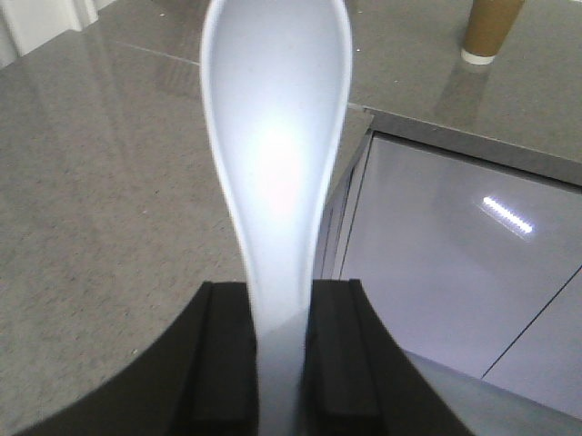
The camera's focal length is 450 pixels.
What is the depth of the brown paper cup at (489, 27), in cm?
76.8
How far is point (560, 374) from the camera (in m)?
0.989
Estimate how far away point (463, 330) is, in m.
1.011
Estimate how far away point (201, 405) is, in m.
0.072
